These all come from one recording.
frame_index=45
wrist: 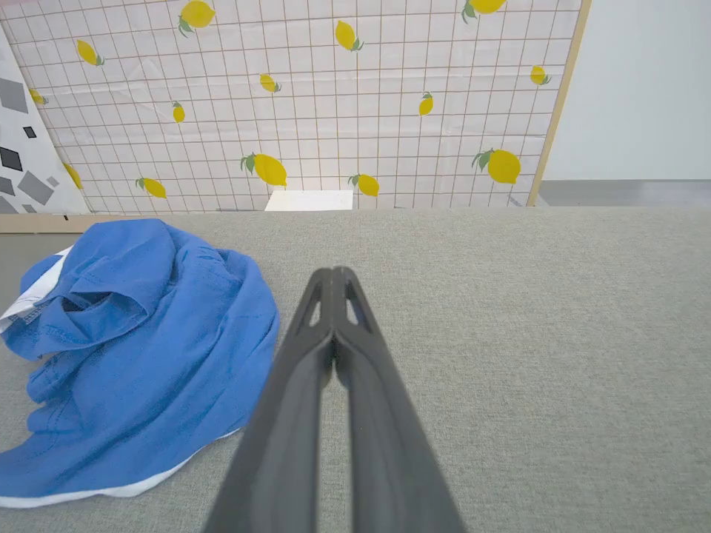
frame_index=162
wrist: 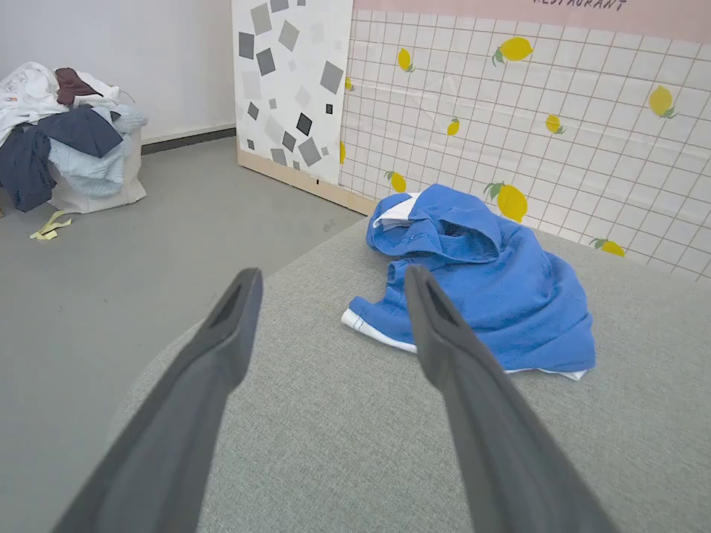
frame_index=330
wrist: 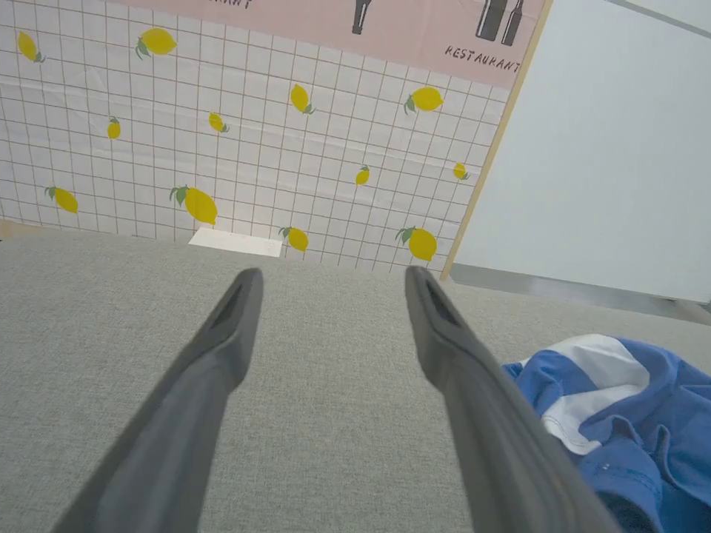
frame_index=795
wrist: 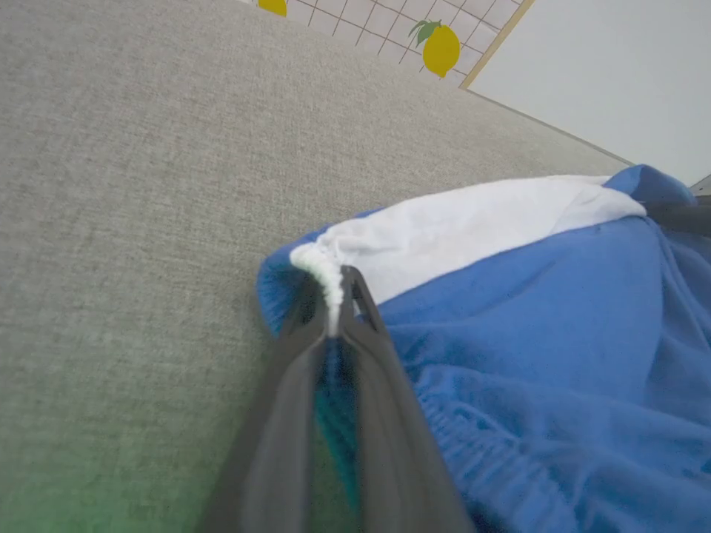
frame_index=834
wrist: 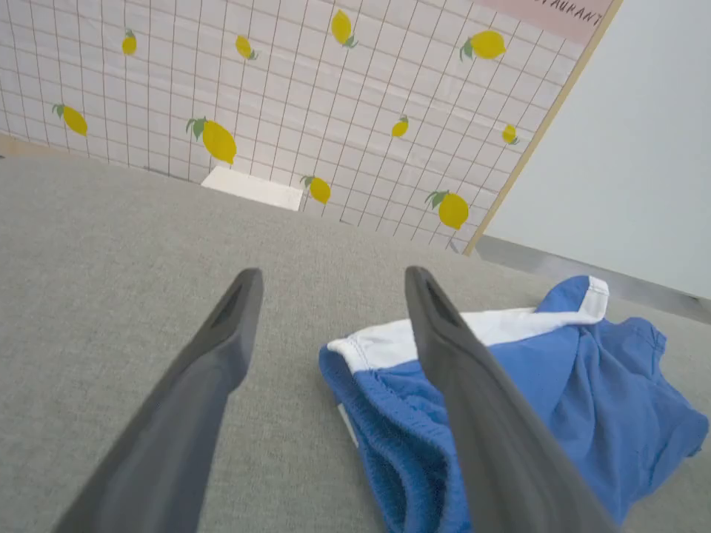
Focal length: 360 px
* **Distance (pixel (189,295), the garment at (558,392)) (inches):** 9.7
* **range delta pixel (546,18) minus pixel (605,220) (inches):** -17.3
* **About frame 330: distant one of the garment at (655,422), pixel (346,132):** pixel (346,132)
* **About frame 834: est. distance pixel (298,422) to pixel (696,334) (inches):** 20.0
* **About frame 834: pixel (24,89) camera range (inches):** 27.9
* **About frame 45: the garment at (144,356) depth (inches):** 8.3
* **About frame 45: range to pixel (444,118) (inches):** 32.9
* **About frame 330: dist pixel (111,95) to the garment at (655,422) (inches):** 39.2
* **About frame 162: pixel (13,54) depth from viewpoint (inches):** 43.7
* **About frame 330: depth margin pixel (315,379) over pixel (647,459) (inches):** 2.9
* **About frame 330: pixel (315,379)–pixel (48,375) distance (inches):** 7.2
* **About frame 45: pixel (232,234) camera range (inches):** 16.0
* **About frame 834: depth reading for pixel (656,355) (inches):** 11.9
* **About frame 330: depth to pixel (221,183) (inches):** 33.6
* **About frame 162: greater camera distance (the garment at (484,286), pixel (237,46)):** pixel (237,46)
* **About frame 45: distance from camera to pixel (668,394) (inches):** 9.5
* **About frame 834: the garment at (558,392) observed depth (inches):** 9.4
